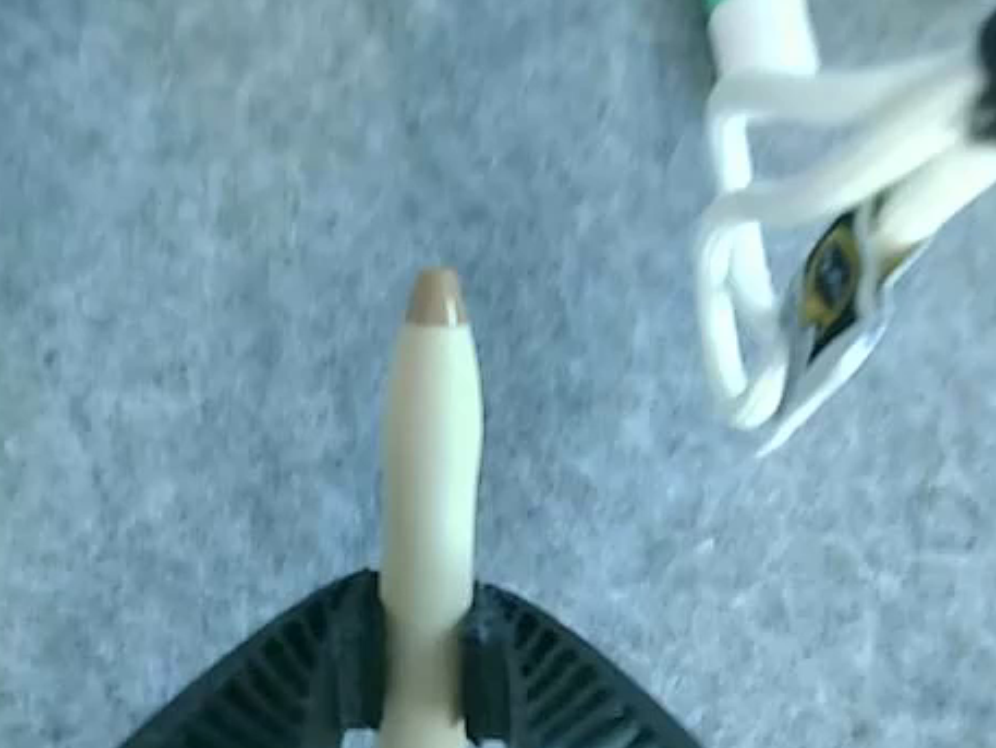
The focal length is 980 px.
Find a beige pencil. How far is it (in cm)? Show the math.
Position in the image: (436, 382)
Endpoints: (383, 602), (468, 604)
Size in pixels = sqrt((468 - 383)^2 + (604 - 602)^2) = 85 px
Real size: about 1.0 cm
Depth = focal length * real size / size in pixels = 980 * 1.0 / 85 = 11.5 cm
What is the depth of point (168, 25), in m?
0.192
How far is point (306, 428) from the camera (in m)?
0.185
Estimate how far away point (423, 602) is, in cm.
11.8
